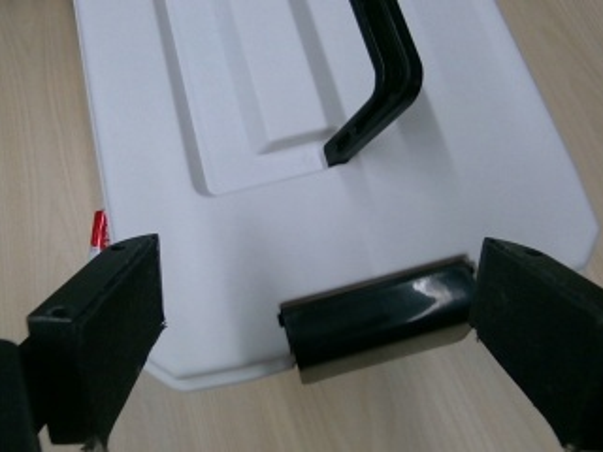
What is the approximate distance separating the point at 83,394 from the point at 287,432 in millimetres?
229

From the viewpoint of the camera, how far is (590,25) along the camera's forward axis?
0.355 meters

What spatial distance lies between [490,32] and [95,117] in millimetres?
165

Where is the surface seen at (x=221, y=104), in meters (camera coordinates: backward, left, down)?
(-0.166, 0.033, -0.050)

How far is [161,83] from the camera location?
0.532 ft

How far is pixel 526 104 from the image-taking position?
0.165 metres

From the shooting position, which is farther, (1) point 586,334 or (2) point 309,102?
(2) point 309,102

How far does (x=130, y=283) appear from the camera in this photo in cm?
7.7

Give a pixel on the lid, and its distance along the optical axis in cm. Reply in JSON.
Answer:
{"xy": [255, 226], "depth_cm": 14.8}

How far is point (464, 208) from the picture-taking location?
0.153m

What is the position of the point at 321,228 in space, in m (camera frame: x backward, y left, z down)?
(-0.148, -0.007, 0.001)

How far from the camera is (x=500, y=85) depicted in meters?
0.167

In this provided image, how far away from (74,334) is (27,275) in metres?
0.274

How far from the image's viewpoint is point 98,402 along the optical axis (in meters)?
0.066

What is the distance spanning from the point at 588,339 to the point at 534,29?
0.369 metres

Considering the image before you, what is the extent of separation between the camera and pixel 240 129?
16.3 centimetres

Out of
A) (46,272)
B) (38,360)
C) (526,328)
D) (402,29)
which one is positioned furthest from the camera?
(46,272)

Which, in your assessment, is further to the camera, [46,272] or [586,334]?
[46,272]
